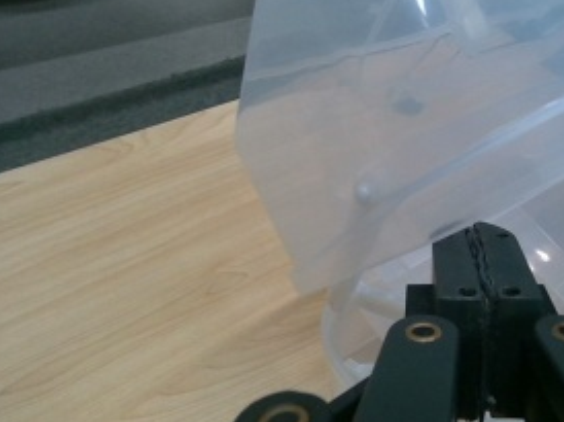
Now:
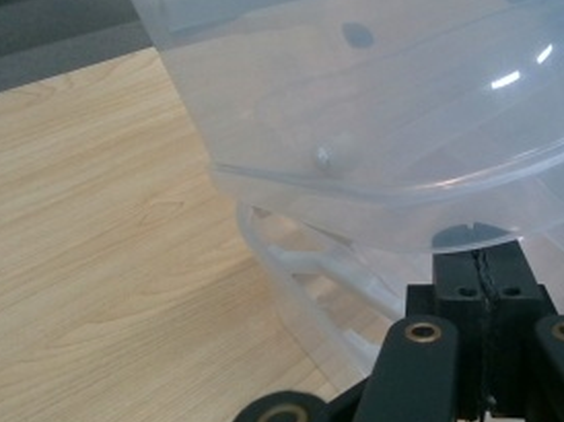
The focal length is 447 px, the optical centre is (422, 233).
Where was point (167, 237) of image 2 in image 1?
[232, 309]
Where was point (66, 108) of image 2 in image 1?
[142, 166]
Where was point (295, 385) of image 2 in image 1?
out of view
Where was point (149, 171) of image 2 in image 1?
[216, 238]
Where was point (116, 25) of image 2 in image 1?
[162, 34]
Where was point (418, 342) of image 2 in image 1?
on the gripper
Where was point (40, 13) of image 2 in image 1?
[92, 18]
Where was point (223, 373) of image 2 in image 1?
out of view
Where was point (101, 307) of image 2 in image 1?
[171, 379]
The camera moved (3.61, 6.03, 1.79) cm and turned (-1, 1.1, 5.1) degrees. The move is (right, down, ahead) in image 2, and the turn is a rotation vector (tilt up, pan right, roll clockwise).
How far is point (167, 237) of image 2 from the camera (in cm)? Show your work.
Same point in image 1: (232, 309)
Lens distortion: small
Without the rotation = (232, 309) rotated by (1, -1.1, -5.1) degrees = (230, 319)
Parallax in y = 319 - 237 = 82 px
Pixels from centre = 319 - 233 = 86 px
Depth = (focal length * move down - pixels from centre * move ahead) / parallax = (447 * 6.03 - 86 * 1.79) / 82 = (2695.41 - 153.94) / 82 = 2541.47 / 82 = 31.0 cm
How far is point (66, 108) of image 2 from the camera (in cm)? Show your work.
Same point in image 1: (142, 166)
Lens distortion: small
Without the rotation = (142, 166) rotated by (1, -1.1, -5.1) degrees = (124, 183)
Parallax in y = 183 - 108 = 75 px
Pixels from centre = 183 - 233 = -50 px
Depth = (focal length * move down - pixels from centre * move ahead) / parallax = (447 * 6.03 - (-50) * 1.79) / 75 = (2695.41 - (-89.5)) / 75 = 2784.91 / 75 = 37.1 cm
